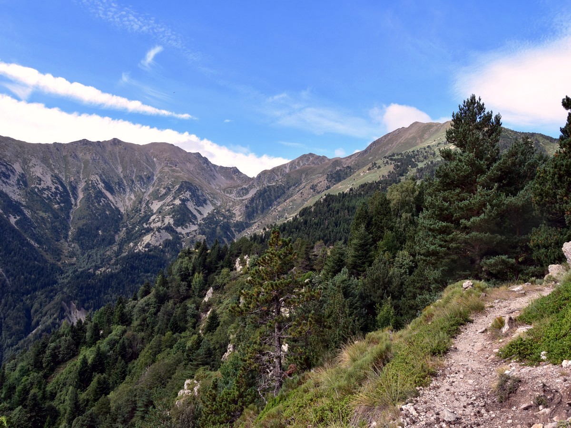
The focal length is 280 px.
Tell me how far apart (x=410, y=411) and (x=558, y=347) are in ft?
12.4

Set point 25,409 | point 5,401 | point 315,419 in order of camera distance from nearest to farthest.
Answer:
1. point 315,419
2. point 25,409
3. point 5,401

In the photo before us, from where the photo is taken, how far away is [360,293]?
88.6 feet

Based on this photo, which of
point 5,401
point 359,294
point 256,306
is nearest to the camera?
point 256,306

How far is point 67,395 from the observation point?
52.5 metres

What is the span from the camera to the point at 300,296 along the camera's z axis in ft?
58.8

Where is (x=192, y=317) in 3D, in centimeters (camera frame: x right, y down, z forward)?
(-2140, 2381, 6356)

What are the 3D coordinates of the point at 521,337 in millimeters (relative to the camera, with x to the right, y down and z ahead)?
(6568, 3446, 7680)

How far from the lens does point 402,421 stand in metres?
6.24

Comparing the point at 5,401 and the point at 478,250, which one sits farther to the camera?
the point at 5,401

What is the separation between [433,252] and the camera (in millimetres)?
21016

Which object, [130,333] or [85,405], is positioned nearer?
[85,405]

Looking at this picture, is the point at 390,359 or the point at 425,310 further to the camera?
the point at 425,310

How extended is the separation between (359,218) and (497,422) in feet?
150

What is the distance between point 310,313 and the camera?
1805 cm

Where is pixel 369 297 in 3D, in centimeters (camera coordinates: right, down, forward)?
(809, 805, 2662)

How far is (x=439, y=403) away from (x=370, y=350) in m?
3.71

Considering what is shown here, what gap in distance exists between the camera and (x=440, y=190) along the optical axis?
2133cm

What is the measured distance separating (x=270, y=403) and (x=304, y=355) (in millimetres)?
5992

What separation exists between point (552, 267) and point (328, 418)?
565 inches

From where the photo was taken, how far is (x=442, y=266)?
70.5 feet

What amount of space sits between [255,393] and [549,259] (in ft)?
64.6

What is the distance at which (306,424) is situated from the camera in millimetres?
7785
